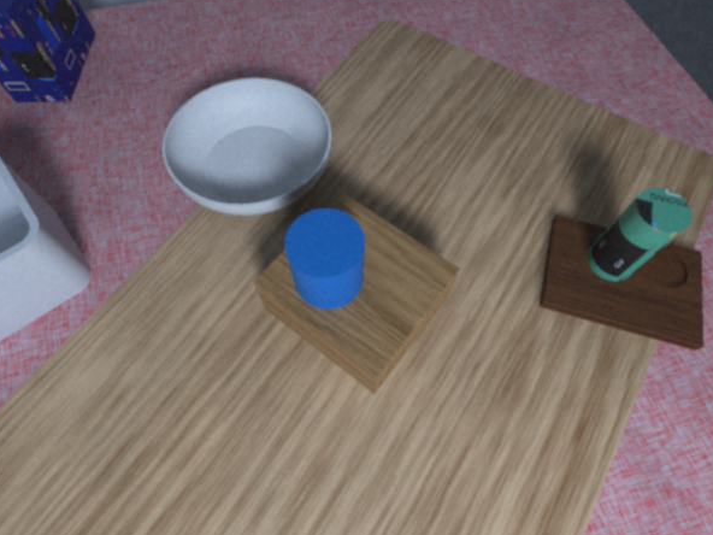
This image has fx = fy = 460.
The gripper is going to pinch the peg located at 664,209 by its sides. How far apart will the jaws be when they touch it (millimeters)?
34
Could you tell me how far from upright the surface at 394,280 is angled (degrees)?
90
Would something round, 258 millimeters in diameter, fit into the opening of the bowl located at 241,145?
no
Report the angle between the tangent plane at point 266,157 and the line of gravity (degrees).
90
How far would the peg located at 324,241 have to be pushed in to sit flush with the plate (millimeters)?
45
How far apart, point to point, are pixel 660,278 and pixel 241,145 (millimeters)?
360
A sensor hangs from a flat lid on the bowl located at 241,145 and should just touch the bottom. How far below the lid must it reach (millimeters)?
33
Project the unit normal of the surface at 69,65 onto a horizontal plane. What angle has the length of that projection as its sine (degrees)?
90
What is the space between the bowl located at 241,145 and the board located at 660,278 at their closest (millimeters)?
189
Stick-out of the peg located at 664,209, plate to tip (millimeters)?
69
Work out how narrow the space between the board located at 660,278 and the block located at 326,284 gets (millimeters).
69
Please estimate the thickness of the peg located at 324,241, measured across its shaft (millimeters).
46
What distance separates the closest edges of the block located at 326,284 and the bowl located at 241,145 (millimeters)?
32
